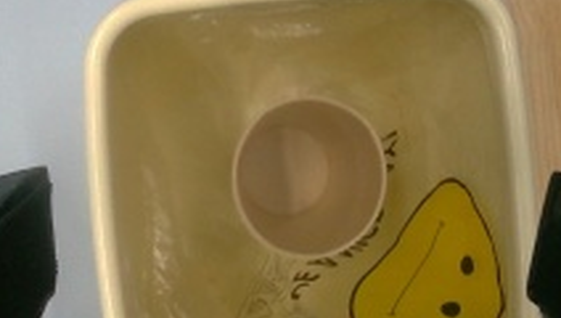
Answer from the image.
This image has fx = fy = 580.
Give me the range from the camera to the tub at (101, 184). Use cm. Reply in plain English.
The tub at (101, 184) sits about 19.9 centimetres away.
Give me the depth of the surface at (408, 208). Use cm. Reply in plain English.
Depth: 29.8 centimetres.
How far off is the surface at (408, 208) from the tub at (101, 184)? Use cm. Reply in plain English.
Just about 16.3 centimetres.
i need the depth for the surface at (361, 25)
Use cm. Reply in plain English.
It's about 25.2 centimetres away.
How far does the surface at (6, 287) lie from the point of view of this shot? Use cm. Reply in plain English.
Close to 7.4 centimetres.
